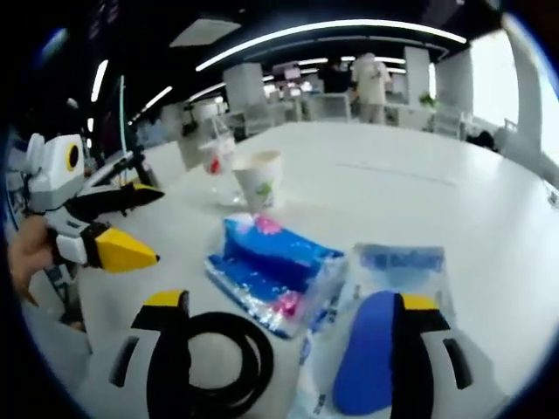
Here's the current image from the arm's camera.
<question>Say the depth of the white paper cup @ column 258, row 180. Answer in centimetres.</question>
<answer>24.0 cm</answer>
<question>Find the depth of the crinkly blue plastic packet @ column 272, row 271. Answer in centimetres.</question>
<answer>17.3 cm</answer>
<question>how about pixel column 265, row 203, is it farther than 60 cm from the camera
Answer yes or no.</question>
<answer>no</answer>
